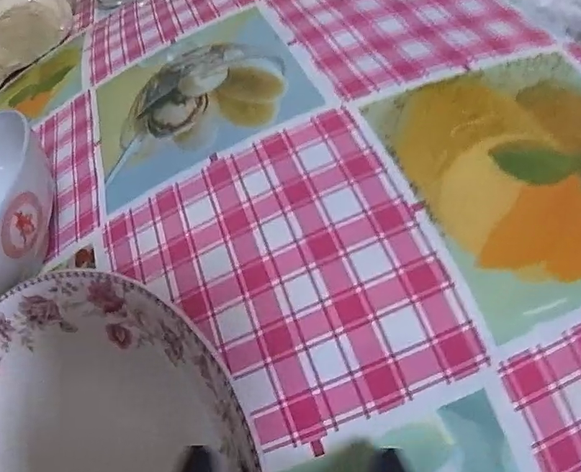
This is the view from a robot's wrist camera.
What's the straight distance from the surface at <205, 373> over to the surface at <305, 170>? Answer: about 9.2cm
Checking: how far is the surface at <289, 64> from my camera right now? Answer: about 21.7cm
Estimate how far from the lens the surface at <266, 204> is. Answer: about 17.5cm
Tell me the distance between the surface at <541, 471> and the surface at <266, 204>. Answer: about 13.6cm
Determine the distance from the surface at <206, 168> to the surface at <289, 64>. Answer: about 7.3cm
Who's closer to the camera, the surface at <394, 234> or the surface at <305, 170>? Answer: the surface at <394, 234>
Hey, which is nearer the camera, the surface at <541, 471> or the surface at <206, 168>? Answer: the surface at <541, 471>
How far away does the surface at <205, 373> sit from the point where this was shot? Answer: about 12.3cm
